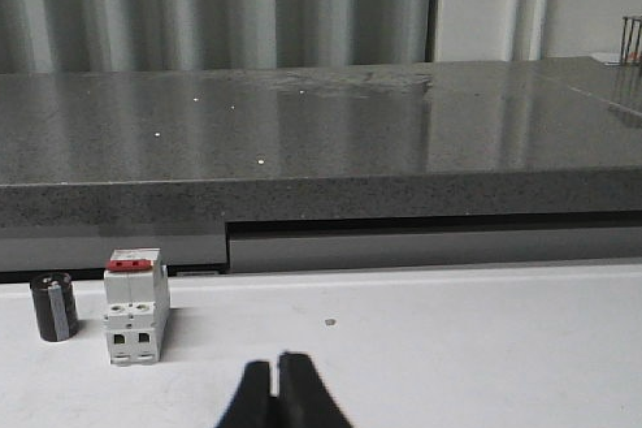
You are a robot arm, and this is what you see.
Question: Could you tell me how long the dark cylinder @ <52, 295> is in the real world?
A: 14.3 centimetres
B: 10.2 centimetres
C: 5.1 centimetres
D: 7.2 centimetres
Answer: C

